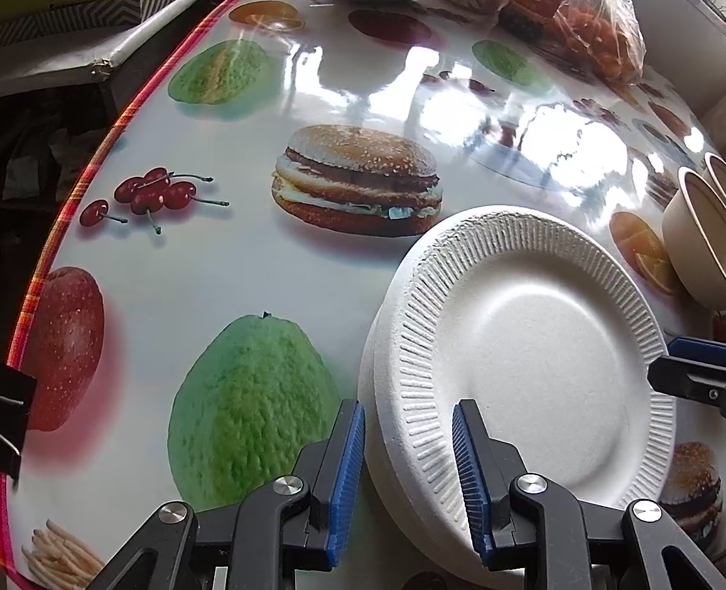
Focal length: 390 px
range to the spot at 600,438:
5.9 in
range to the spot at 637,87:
17.0 in
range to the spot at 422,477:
4.4 in
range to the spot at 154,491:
4.9 in
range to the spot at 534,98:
11.7 in
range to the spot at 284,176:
7.9 in
